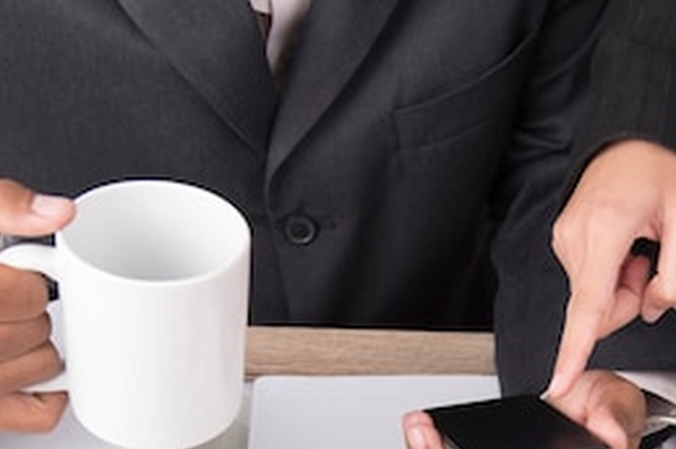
distance from the black smartphone at (515, 439) to the white ceramic mug at (150, 311) is roughly 201 mm
Edge to edge, the white ceramic mug at (150, 311) spans 72 mm.
Of the white ceramic mug at (150, 311) and the black smartphone at (515, 439), the one farther from the camera is the black smartphone.
